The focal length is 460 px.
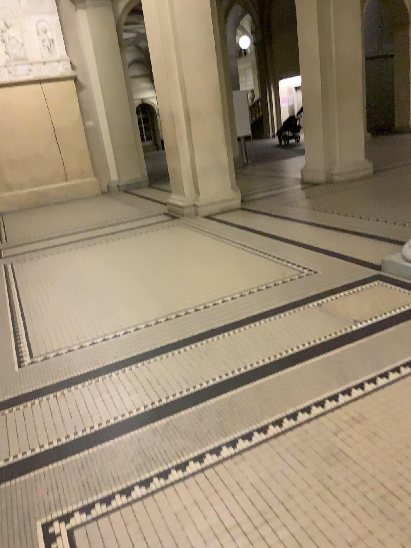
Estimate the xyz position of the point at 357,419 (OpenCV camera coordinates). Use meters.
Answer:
(0.68, 0.67, 2.03)

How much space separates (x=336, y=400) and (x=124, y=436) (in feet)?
3.34

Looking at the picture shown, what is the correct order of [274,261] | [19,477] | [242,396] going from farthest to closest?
[274,261] > [242,396] > [19,477]

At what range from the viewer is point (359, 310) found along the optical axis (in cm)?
305

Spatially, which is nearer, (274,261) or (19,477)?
(19,477)

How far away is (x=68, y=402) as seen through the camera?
2.48 meters

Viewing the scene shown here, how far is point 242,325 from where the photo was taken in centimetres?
310

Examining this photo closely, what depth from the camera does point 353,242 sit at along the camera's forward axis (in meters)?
4.54

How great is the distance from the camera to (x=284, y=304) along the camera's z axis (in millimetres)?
3332

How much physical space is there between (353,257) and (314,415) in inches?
92.2

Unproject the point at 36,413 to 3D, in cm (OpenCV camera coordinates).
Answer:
(-90, 77, 243)

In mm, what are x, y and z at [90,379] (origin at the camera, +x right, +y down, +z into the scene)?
(-677, 655, 2691)

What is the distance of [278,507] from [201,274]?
8.92 ft

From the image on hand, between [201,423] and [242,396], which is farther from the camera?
[242,396]

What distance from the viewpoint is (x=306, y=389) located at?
2291 mm

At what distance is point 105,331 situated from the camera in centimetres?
332

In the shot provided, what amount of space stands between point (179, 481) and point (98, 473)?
0.36m

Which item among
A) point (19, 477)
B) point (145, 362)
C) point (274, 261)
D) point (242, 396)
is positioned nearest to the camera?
point (19, 477)

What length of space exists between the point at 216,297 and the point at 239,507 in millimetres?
2076

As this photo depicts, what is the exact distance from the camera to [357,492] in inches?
65.0

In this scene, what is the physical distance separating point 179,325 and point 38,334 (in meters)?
1.10

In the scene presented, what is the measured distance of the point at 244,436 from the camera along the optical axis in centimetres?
201
